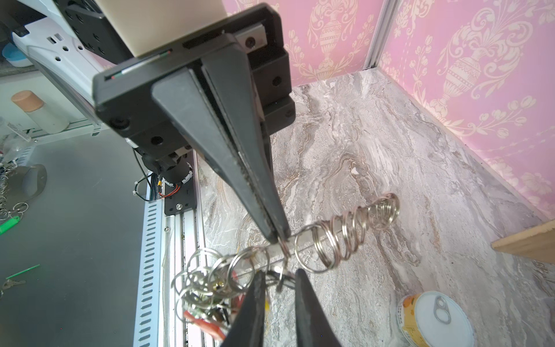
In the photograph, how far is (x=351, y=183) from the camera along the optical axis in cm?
48.5

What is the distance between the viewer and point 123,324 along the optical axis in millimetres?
343

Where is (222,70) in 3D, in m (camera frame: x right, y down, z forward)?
(-0.025, -0.041, 0.087)

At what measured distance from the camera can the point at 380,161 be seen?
1.697ft

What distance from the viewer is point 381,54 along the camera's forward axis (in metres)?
0.773

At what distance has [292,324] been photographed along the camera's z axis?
1.101 ft

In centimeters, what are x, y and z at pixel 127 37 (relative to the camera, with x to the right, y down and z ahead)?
(-6.9, -5.6, 8.9)

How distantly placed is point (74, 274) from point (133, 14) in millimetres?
529

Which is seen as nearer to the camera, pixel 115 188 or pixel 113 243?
pixel 113 243

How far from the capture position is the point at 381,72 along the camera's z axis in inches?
29.69

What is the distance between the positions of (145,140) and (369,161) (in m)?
0.515

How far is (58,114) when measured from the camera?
0.610m

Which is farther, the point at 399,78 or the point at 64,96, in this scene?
the point at 399,78

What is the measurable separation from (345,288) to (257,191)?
1.217 feet

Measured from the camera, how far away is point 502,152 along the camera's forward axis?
0.483 m

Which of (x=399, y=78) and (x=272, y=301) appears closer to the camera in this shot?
(x=272, y=301)

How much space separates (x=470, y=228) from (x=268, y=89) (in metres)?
0.531

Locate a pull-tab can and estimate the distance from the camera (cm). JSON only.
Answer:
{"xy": [435, 318], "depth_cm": 28.6}
